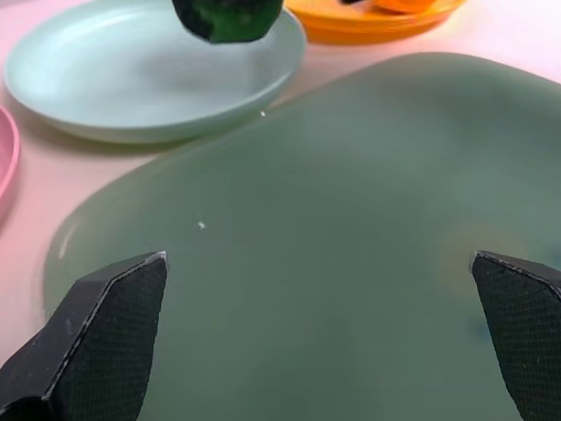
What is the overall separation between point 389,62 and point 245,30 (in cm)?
11.3

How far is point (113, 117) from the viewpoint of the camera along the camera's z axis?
0.901 ft

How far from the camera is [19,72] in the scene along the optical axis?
0.291m

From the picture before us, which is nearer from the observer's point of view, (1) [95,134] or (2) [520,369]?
(2) [520,369]

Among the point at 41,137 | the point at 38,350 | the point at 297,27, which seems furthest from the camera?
the point at 297,27

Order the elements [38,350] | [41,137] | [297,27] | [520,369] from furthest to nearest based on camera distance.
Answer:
1. [297,27]
2. [41,137]
3. [520,369]
4. [38,350]

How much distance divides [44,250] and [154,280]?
0.138 metres

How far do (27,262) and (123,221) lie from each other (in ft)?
0.151

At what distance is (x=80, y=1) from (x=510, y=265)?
460 mm

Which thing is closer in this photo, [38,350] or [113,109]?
[38,350]

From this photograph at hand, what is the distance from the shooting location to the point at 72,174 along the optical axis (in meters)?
0.241

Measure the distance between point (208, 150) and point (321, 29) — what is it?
0.158m

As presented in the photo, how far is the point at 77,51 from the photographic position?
335mm

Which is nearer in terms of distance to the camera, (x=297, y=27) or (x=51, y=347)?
(x=51, y=347)

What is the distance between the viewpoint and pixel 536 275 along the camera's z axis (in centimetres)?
7.8

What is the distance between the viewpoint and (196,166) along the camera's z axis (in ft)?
0.783

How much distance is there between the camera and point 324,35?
343 mm

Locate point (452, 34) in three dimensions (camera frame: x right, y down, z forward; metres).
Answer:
(0.135, -0.138, 0.346)

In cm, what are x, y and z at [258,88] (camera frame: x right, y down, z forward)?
(-1.4, -7.9, 28.9)

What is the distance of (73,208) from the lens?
22.2 centimetres

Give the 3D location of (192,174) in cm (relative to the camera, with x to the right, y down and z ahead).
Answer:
(-4.7, -1.9, 23.4)

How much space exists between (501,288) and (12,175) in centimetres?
22.3

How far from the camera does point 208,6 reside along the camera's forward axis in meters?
0.242
